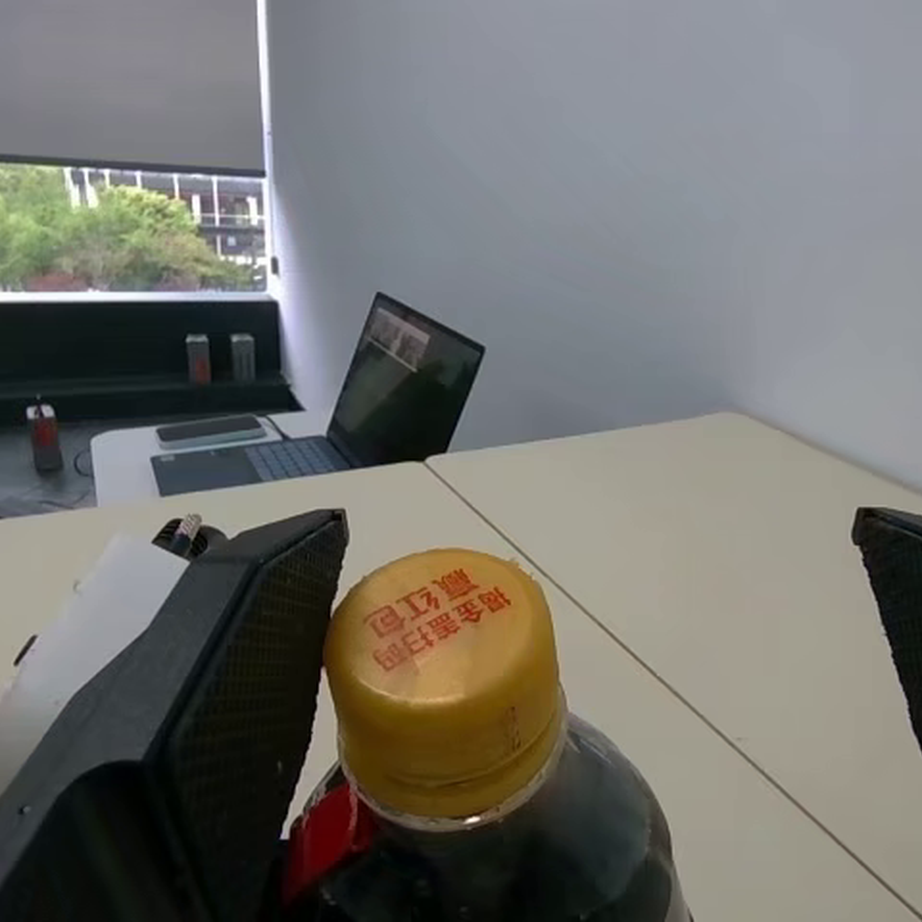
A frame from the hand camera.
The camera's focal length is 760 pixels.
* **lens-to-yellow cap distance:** 8 centimetres
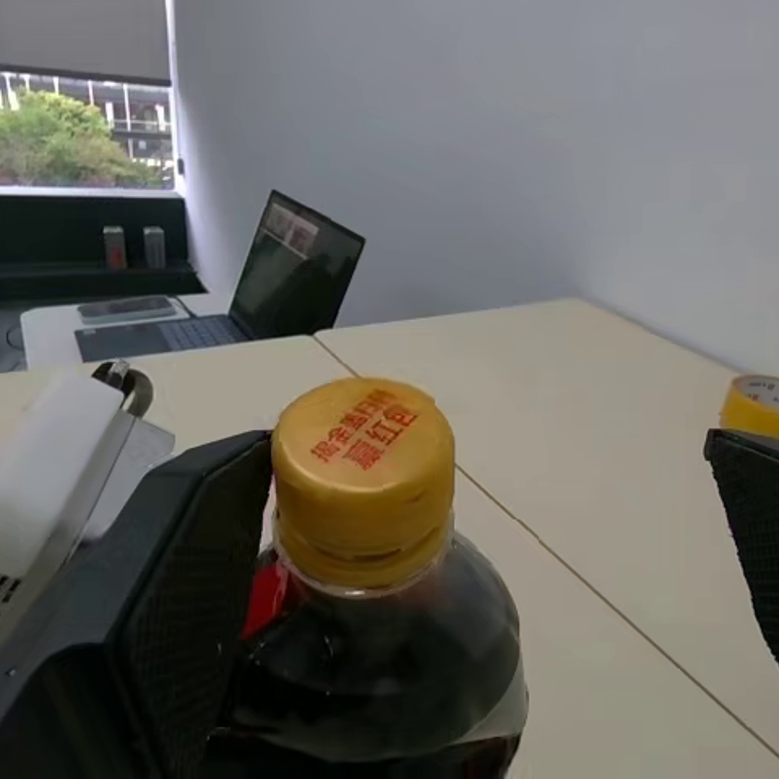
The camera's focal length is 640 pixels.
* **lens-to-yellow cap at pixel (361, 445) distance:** 9 centimetres
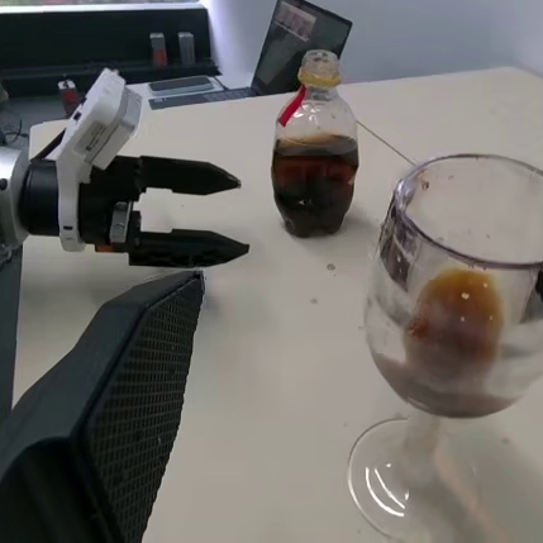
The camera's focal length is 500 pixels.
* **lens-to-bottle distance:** 37 centimetres
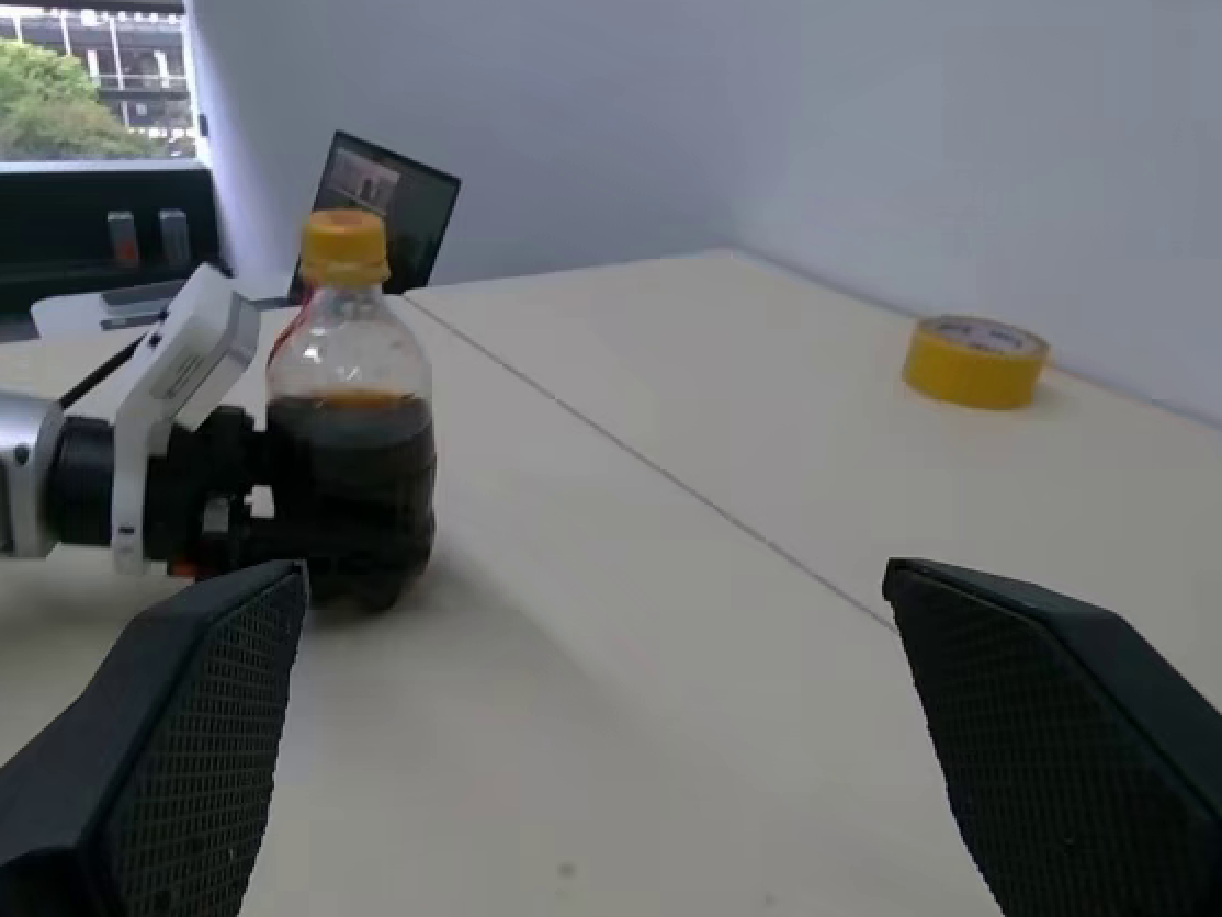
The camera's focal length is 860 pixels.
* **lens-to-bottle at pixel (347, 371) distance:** 31 centimetres
